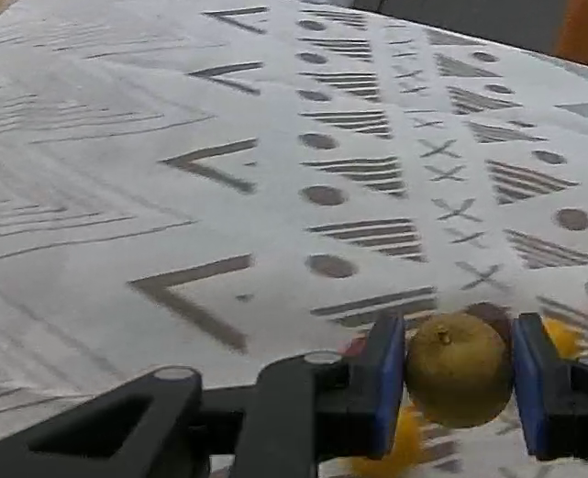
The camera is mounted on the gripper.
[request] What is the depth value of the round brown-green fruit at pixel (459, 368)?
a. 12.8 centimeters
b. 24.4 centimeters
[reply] a. 12.8 centimeters
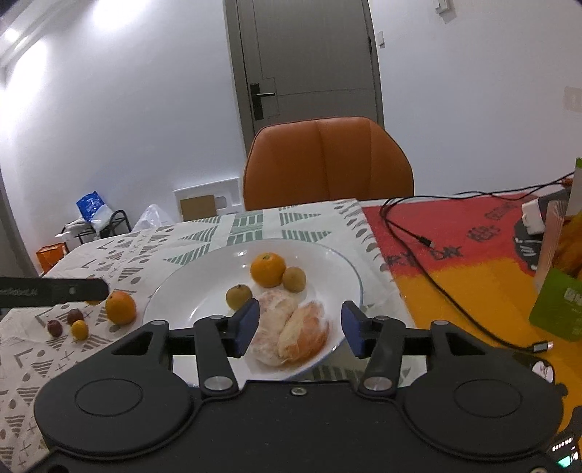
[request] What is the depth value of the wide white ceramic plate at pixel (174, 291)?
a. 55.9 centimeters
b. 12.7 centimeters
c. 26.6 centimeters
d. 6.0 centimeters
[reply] c. 26.6 centimeters
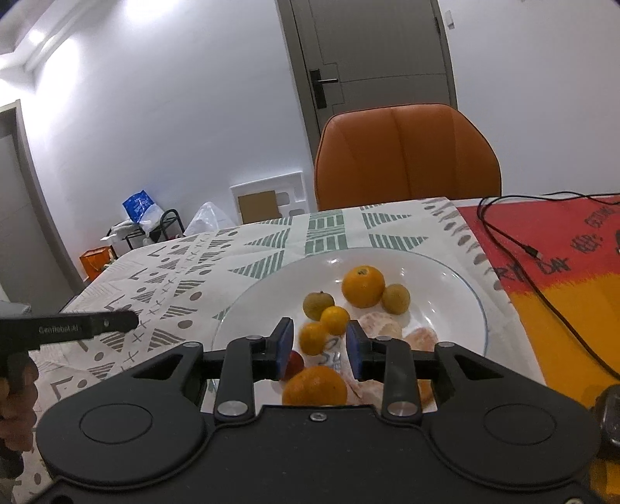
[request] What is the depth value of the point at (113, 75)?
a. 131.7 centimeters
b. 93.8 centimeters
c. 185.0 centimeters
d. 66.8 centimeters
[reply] a. 131.7 centimeters
